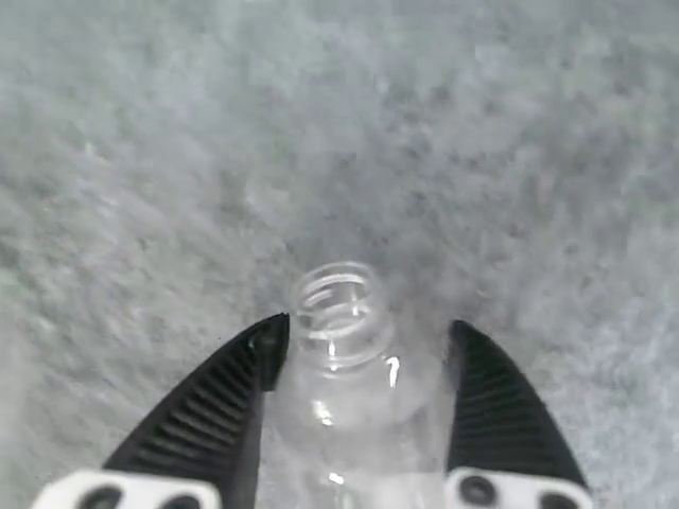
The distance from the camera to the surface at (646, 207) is 5 inches.
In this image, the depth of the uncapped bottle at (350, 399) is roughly 5 inches.
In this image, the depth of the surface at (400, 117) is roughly 4 inches.
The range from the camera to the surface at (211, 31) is 4 inches.
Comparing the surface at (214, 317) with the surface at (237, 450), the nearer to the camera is the surface at (237, 450).
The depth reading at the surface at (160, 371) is 5 inches.
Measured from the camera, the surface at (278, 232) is 5 inches away.
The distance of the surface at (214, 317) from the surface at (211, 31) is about 3 inches.
